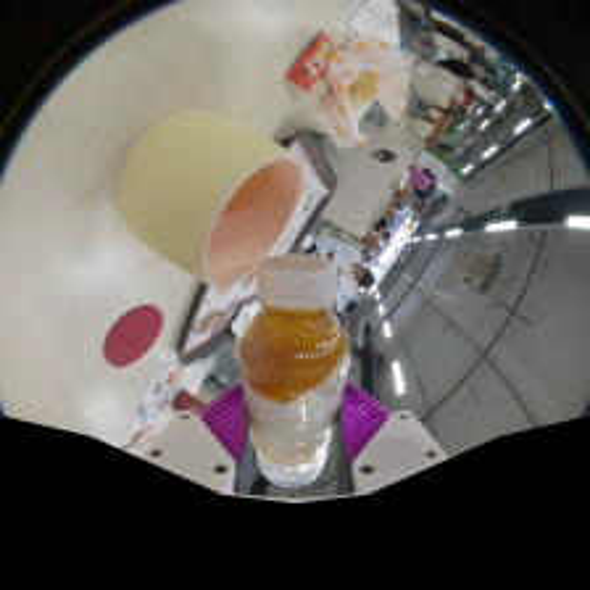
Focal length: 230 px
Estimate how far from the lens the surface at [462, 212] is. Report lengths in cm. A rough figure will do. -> 531 centimetres
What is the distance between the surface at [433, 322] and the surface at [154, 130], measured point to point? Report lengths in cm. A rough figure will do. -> 611 centimetres
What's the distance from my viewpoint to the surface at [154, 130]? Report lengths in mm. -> 81 millimetres
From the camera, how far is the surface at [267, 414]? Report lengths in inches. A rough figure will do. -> 4 inches
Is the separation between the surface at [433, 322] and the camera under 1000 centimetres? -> Yes
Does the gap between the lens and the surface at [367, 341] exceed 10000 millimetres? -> No
